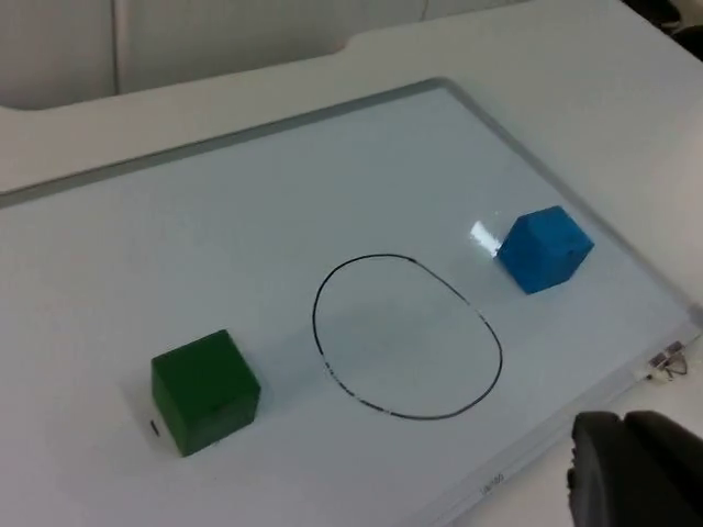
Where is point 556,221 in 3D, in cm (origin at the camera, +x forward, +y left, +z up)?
(57.7, -17.1, 4.6)

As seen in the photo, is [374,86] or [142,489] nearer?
[142,489]

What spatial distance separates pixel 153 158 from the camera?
591mm

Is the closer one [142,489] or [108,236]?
[142,489]

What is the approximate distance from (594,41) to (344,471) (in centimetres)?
75.3

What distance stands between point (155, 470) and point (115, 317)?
120 mm

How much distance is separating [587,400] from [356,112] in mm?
366

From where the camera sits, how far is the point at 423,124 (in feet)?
2.347

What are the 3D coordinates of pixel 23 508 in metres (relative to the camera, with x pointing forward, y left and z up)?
(0.387, 0.189, -0.133)

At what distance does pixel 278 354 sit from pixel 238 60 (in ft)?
1.338

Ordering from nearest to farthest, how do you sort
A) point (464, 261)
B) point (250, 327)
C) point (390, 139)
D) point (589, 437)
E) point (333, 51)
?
1. point (589, 437)
2. point (250, 327)
3. point (464, 261)
4. point (390, 139)
5. point (333, 51)

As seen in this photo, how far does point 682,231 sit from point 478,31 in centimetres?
37.5

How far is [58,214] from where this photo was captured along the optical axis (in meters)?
0.529

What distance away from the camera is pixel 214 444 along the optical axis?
437mm

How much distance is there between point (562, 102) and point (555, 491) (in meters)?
0.507

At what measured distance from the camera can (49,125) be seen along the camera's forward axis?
59.5cm

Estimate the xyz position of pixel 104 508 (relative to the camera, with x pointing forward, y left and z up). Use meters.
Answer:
(0.396, 0.146, -0.136)

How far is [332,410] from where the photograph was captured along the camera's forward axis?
471mm

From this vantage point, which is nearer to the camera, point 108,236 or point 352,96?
point 108,236

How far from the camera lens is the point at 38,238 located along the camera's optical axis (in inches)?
20.11

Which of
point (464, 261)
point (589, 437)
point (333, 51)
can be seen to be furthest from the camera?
point (333, 51)

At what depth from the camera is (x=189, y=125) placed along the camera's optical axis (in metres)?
0.636

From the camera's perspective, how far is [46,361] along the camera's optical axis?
1.469ft
